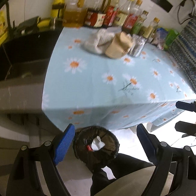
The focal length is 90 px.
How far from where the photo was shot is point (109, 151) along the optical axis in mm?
495

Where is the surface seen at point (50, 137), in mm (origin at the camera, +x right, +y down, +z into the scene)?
(-517, 420, 841)

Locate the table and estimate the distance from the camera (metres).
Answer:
(98, 93), 0.212 metres

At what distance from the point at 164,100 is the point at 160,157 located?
10.94 inches

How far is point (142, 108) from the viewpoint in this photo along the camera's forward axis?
26.7 centimetres

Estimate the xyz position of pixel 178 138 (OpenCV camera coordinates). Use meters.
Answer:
(1.499, 0.770, 1.132)

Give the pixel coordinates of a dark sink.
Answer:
(23, 60)

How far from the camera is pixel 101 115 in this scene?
10.78 inches

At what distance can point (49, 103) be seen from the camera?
0.175m

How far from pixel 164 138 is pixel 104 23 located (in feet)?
5.318

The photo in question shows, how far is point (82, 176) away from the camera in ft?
2.335

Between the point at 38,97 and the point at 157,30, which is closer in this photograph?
the point at 38,97

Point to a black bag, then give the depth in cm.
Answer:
[106, 154], 49.7 cm

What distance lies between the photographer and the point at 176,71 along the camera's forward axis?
0.426 metres

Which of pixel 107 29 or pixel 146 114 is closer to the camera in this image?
pixel 107 29

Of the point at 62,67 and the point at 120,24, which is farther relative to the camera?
the point at 120,24

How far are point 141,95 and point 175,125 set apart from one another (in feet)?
0.478

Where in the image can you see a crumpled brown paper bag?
(119, 45)

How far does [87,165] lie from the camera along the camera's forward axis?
389mm

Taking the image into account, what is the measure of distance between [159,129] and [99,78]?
1.404m

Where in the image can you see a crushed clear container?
[137, 47]

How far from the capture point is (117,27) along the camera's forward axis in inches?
11.68
